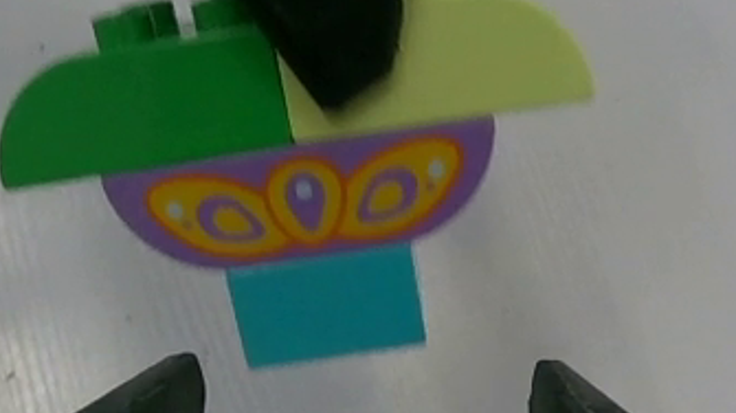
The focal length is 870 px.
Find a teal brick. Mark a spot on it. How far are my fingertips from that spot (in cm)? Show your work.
Where the fingertips would meet: at (362, 377), depth ≈ 14.9 cm
Teal brick: at (326, 308), depth ≈ 14.7 cm
Ahead = object depth - fingertip depth = 14.7 - 14.9 = -0.2 cm
Right of the fingertips ≈ -0.6 cm
Down from the fingertips ≈ -1.2 cm
Straight-line distance = √(ahead² + right² + down²) = √((-0.2)² + (-0.6)² + (-1.2)²) = 1.4 cm
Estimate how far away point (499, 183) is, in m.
0.373
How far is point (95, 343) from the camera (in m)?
0.341
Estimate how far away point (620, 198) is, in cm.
37.7
